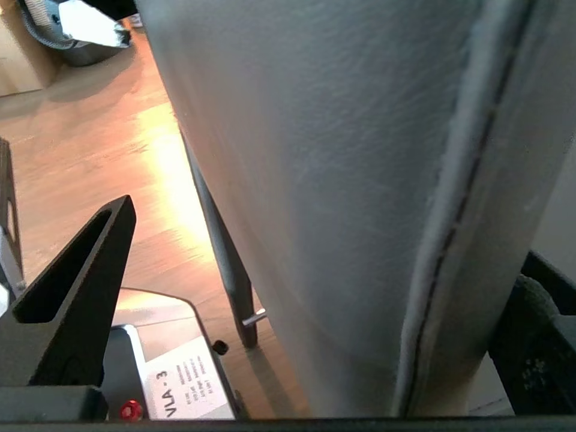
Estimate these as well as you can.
Question: Where along the depth axis is the spot at pixel <187, 327>, counting from the camera?
Answer: 528 mm

Question: What's the depth of the spot at pixel <188, 352> in this frame?
Answer: 501 mm

Question: Tell me if the spot at pixel <187, 324> is beyond 400 mm from the camera.
Answer: Yes

Question: In this picture, how far from the camera is the spot at pixel <171, 387>?
Answer: 488 mm

Question: Estimate the distance between the camera and the spot at pixel <161, 380>.
Answer: 494 mm

Question: What is the Euclidean distance between the spot at pixel <188, 352> and the spot at pixel <171, 387>?
Answer: 47 mm

Question: Could you work out the distance between the spot at pixel <187, 324> and the spot at pixel <161, 380>?
Answer: 78 mm

